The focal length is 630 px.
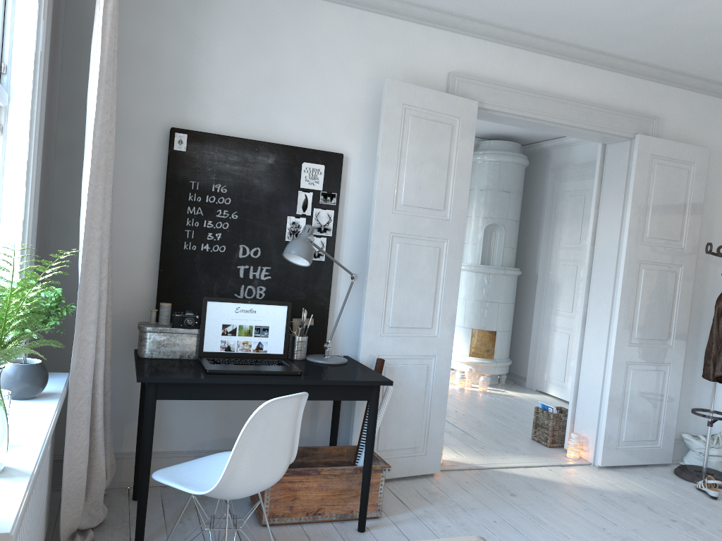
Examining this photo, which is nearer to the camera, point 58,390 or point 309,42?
point 58,390

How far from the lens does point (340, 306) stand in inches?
146

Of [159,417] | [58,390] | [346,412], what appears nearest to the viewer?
[58,390]

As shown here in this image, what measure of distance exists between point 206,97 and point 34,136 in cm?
119

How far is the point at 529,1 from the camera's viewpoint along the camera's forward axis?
11.3 feet

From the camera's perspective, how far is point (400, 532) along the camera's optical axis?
10.1ft

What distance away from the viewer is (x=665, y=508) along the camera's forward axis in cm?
376

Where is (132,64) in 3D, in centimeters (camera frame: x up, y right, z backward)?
(111, -116, -319)

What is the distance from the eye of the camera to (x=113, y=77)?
8.33ft

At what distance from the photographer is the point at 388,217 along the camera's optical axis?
3584mm

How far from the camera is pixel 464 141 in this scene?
3.80 metres

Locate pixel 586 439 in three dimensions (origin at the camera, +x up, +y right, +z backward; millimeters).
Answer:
(-1148, 1643, -4559)

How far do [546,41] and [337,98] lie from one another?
1.44 metres

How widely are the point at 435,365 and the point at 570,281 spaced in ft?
10.8

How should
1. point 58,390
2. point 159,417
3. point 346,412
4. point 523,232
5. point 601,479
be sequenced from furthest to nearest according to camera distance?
point 523,232 → point 601,479 → point 346,412 → point 159,417 → point 58,390

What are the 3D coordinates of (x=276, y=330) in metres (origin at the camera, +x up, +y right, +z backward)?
(-0.24, -0.43, -3.17)

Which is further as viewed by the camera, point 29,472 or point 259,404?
point 259,404

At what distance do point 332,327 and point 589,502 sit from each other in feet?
6.09

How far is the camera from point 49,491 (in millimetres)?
2510

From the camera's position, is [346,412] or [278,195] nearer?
[278,195]

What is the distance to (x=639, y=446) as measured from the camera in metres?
4.51

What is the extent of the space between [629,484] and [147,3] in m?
4.10

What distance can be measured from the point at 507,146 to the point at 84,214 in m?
5.36
